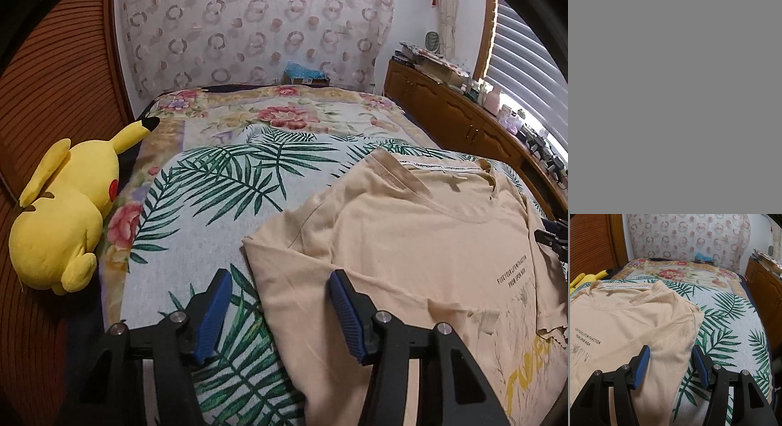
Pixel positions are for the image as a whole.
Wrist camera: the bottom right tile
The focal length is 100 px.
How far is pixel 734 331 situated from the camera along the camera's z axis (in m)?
0.144

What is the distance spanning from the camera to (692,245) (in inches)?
55.21

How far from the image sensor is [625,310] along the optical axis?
0.170 meters

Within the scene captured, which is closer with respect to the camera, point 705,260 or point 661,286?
point 661,286

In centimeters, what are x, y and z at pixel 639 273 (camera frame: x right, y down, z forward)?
(-37.4, -47.8, 90.9)

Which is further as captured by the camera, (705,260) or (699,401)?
(705,260)

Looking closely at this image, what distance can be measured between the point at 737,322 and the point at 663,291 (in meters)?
0.149

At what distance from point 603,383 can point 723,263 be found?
2018 mm

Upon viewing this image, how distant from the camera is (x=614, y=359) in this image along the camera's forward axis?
0.360 feet

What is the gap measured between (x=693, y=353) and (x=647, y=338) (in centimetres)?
6.3

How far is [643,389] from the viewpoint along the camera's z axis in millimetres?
84

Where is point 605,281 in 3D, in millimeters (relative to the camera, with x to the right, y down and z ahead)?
(-240, -134, 265)

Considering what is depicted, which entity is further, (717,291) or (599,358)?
(717,291)

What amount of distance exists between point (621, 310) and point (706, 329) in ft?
0.512

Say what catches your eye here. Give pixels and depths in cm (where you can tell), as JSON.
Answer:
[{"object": "beige T-shirt", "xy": [625, 325], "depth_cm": 14.7}, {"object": "wooden cabinet", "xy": [775, 299]}, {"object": "leaf-print cover", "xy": [731, 320], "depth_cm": 16.0}, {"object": "yellow plush toy", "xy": [585, 279]}]

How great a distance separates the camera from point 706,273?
92.1cm

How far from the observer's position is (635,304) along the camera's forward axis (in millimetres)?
179

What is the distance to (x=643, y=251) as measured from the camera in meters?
1.608
